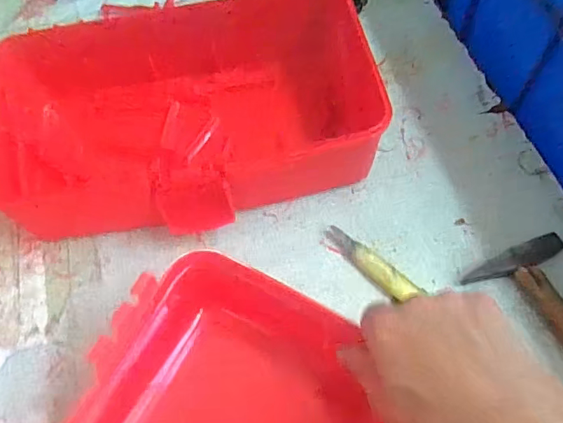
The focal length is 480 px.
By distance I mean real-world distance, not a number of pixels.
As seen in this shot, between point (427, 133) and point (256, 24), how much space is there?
215 mm

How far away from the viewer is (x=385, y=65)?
551 mm

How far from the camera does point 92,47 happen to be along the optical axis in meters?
0.51

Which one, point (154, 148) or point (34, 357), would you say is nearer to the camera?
point (34, 357)

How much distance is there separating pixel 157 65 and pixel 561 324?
18.08 inches

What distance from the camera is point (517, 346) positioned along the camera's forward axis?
0.806ft

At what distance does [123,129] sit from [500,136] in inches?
15.04

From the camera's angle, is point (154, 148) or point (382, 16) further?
point (382, 16)

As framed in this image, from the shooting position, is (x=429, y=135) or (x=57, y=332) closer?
(x=57, y=332)

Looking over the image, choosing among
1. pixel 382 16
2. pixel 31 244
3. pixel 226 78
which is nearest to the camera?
pixel 31 244

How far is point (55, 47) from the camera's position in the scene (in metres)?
0.50

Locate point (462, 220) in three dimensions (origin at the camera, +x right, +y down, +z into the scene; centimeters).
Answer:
(16.8, 0.9, 44.4)

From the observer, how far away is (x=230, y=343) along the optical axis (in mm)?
374

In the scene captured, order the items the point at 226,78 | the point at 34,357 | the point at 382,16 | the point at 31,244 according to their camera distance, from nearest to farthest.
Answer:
the point at 34,357 < the point at 31,244 < the point at 226,78 < the point at 382,16

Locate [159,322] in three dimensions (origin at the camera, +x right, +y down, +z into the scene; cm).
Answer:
(-9.4, 8.6, 37.2)

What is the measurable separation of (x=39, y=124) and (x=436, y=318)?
0.40 meters

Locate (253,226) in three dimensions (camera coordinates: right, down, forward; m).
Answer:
(-0.026, 0.015, 0.456)

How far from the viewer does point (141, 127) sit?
0.50 m

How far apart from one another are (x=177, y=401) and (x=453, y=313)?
215mm

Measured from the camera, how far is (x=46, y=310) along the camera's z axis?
425mm

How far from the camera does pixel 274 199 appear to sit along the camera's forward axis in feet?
1.54

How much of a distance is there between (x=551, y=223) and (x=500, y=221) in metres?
0.04

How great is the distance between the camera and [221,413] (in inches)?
14.04
